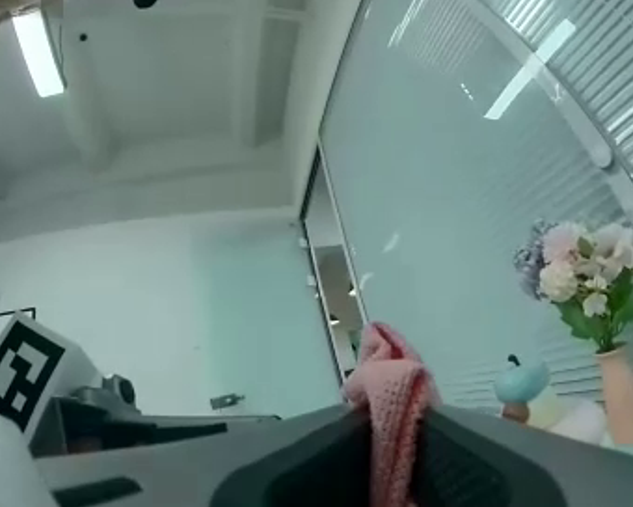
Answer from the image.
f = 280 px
Prompt: Range to the container located at (527, 388) (metres)?
Response: 0.09 m

Prompt: Verify: the spot at (255, 183) has smaller depth from the camera than the spot at (263, 325). Return a boolean.
Response: false

Prompt: Between the spot at (231, 110) and the spot at (166, 397), which is further from where the shot was taken?
Response: the spot at (231, 110)

Prompt: Estimate, in the real 3D scene, the distance from the container located at (527, 388) to the spot at (263, 325). Report lengths in metres.
Response: 2.19 m

Prompt: Between the spot at (269, 383) and the spot at (255, 183), how far is it (metres)?
Response: 1.82 m

Prompt: Could you tell me how far apart the spot at (231, 110) and the spot at (255, 137) really are (metres)?
Response: 0.39 m

Prompt: Estimate how far from the lens the spot at (255, 137) is. Report lengths in metres.
Response: 3.02 m

Prompt: Looking at this photo, what's the depth of the spot at (269, 383) (metres)?
Response: 1.97 m

